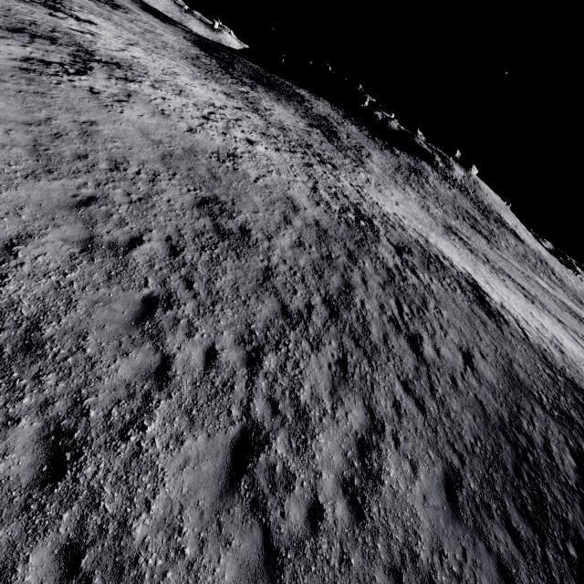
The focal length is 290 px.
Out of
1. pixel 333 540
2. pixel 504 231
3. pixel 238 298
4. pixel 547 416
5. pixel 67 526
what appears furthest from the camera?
pixel 504 231

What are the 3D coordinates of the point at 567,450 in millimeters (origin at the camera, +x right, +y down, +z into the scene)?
(10342, 5951, 10977)

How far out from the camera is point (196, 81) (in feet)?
91.7

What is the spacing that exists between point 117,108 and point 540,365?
24542 millimetres

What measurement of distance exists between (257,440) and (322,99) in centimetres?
8368

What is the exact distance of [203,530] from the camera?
5051mm

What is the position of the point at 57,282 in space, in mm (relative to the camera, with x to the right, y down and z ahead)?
(-5351, -219, 6676)

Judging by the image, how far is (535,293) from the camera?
3672 cm

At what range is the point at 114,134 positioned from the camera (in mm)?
11648

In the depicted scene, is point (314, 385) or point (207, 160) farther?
point (207, 160)

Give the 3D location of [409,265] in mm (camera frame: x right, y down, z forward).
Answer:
(6996, -1552, 17422)

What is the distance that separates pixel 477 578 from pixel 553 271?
73.7 metres

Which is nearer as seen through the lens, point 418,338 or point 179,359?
point 179,359

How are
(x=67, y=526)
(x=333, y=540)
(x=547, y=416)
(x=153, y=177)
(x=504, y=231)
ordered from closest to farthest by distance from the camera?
(x=67, y=526)
(x=333, y=540)
(x=153, y=177)
(x=547, y=416)
(x=504, y=231)

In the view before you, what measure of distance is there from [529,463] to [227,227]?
43.5 feet

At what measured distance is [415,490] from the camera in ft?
24.0

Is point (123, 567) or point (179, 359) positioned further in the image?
point (179, 359)

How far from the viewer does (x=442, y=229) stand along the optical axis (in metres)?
37.8

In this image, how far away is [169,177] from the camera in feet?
38.0

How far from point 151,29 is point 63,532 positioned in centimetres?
6182

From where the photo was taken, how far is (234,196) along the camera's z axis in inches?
513

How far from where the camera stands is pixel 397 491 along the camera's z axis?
7.08 metres

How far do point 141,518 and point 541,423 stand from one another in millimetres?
14090
